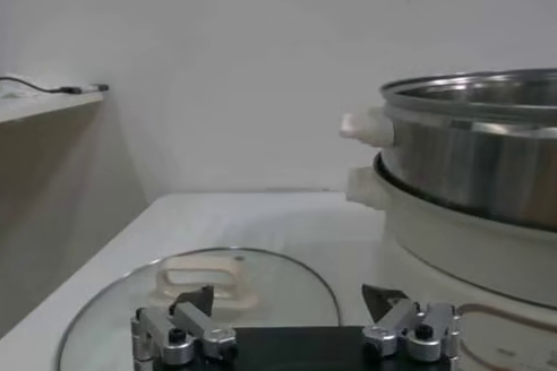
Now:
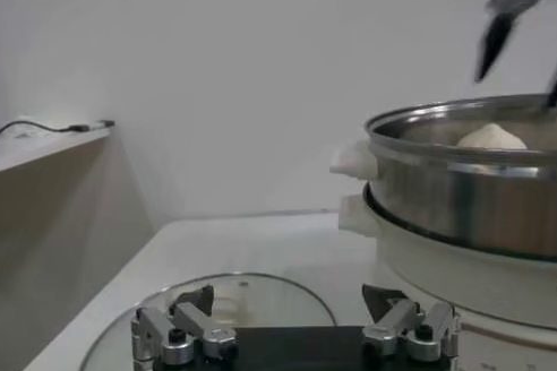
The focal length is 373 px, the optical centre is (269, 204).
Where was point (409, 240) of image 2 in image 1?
[425, 211]
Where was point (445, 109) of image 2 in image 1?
[467, 80]
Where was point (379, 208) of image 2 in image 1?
[392, 178]
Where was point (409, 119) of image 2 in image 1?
[426, 89]
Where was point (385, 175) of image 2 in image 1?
[401, 141]
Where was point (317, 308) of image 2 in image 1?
[317, 287]
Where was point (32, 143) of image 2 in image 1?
[19, 101]
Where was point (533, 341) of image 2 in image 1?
out of view
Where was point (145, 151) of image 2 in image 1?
[140, 118]
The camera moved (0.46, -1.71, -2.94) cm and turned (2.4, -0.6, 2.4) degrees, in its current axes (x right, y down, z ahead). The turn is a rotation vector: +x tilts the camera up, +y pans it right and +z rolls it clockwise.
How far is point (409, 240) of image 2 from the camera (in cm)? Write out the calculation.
Same point in image 1: (425, 211)
Lens distortion: small
Corrected for the turn = (425, 211) rotated by (-2.4, 0.6, -2.4) degrees = (430, 220)
Disparity in x = 430 - 409 = 21 px
Pixels from centre = 430 - 269 = 161 px
Depth = (focal length * move right - pixels from centre * move ahead) / disparity = (373 * 0.46 - 161 * (-2.94)) / 21 = (171.58 - (-473.34)) / 21 = 644.92 / 21 = 30.7 cm
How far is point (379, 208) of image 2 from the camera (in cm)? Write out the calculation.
Same point in image 1: (392, 178)
Lens distortion: small
Corrected for the turn = (392, 178) rotated by (-2.4, 0.6, -2.4) degrees = (395, 188)
Disparity in y = 188 - 208 = -20 px
Pixels from centre = 188 - 204 = -16 px
Depth = (focal length * move down - pixels from centre * move ahead) / disparity = (373 * (-1.71) - (-16) * (-2.94)) / (-20) = (-637.83 - 47.04) / (-20) = -684.87 / (-20) = 34.2 cm
